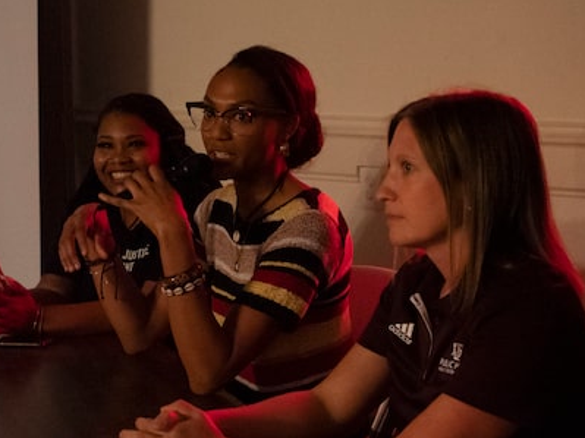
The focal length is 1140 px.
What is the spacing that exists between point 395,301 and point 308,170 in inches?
71.5

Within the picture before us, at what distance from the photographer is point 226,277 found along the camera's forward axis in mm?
2301

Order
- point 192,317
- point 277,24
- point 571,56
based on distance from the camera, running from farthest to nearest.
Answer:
point 277,24 → point 571,56 → point 192,317

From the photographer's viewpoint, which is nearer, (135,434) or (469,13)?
(135,434)

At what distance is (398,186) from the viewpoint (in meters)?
1.71

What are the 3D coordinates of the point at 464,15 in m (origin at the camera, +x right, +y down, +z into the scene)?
(0.47, -0.56, 3.21)

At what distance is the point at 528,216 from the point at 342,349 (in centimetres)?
69

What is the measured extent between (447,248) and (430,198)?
8 cm

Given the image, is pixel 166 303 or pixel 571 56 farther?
pixel 571 56

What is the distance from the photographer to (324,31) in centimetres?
352

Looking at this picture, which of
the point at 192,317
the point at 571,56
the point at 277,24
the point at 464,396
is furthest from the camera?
the point at 277,24

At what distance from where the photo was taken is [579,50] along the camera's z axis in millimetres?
2990

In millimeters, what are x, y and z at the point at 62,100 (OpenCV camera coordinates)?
(-878, -454, 4312)

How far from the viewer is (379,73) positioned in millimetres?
3405

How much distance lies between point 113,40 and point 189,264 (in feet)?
7.37

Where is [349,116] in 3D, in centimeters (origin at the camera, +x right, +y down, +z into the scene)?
(17, -31, 349)

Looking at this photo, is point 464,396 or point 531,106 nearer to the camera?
point 464,396

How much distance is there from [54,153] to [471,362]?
2955 mm

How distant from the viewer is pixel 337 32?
349cm

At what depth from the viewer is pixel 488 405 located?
5.02 feet

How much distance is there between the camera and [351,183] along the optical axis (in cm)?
354

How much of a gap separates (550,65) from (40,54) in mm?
1735

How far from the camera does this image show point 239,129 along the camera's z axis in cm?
219
